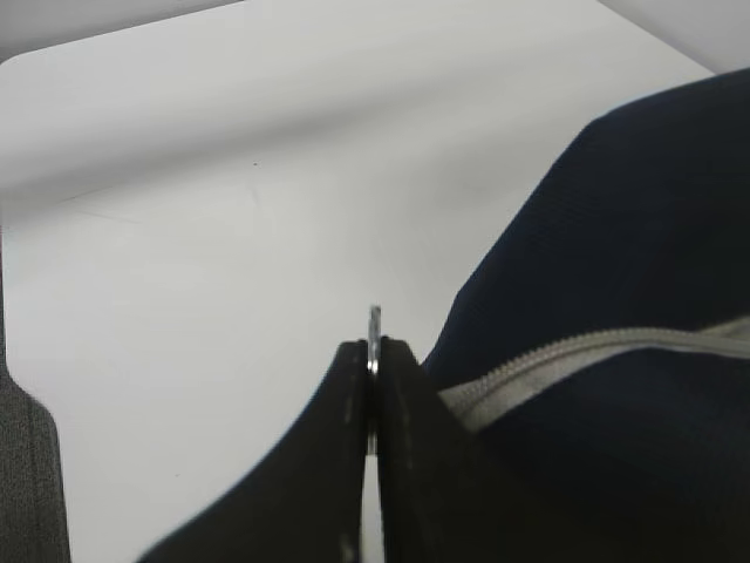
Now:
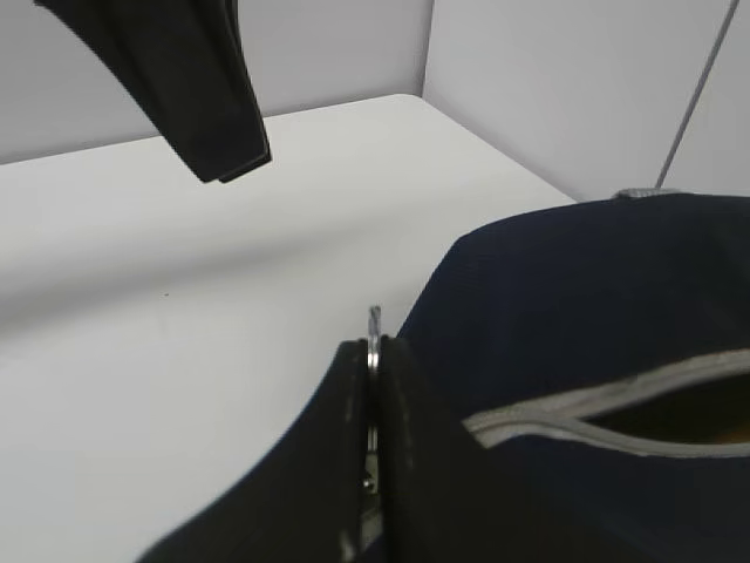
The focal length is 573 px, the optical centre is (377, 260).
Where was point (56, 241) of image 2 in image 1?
[152, 112]
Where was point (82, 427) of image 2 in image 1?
[194, 285]
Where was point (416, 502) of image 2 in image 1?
on the gripper
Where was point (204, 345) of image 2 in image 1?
[300, 213]
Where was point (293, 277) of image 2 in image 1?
[383, 147]
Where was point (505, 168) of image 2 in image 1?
[614, 24]
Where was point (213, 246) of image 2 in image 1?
[302, 116]
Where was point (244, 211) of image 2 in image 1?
[330, 79]
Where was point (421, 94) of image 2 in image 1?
out of view
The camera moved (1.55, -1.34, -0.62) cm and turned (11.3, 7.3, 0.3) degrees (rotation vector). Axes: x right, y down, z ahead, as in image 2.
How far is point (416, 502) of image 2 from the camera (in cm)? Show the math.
Same point in image 1: it moves with the camera, so can't triangulate
Estimated depth ~ 6.6 cm
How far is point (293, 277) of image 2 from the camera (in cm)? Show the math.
Same point in image 1: (383, 147)
Lens distortion: small
Without the rotation = (383, 147) rotated by (-11.3, -7.3, -0.3) degrees = (310, 261)
Parallax in x = 310 - 293 = 17 px
Pixels from centre = 310 - 377 = -67 px
Depth = (focal length * move right - pixels from centre * move ahead) / parallax = (573 * 1.55 - (-67) * (-0.62)) / 17 = (888.15 - 41.54) / 17 = 846.61 / 17 = 49.8 cm
